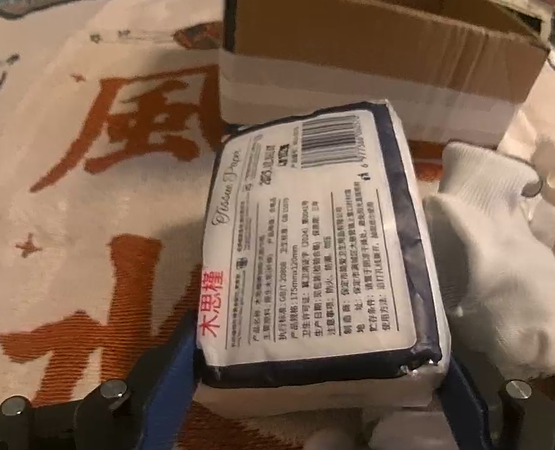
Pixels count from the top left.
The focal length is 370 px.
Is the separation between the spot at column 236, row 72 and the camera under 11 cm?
Nope

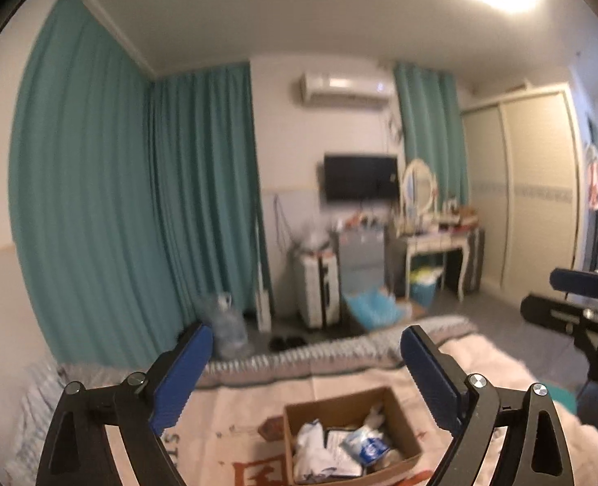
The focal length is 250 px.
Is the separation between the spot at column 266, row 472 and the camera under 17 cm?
Nope

